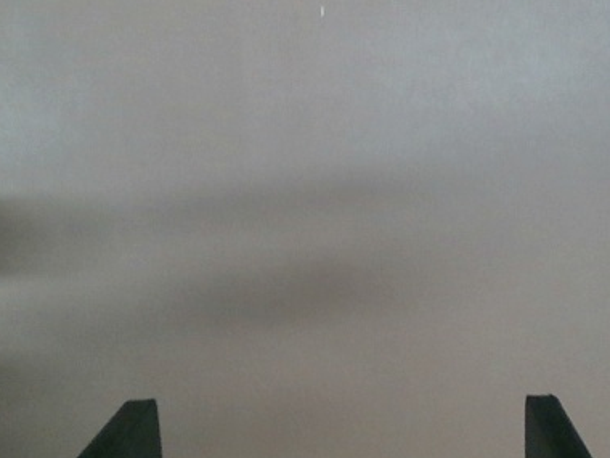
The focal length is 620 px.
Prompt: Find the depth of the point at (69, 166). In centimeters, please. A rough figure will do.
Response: 62

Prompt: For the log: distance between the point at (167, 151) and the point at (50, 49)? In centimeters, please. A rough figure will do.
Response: 14

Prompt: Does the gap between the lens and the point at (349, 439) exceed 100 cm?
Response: No

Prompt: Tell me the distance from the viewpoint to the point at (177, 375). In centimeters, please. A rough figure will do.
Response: 64

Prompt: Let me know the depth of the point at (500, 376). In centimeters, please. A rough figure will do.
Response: 59

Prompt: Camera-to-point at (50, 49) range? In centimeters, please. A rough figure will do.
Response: 60

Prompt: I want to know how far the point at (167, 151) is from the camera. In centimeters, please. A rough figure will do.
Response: 60

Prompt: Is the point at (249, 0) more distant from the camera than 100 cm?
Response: No

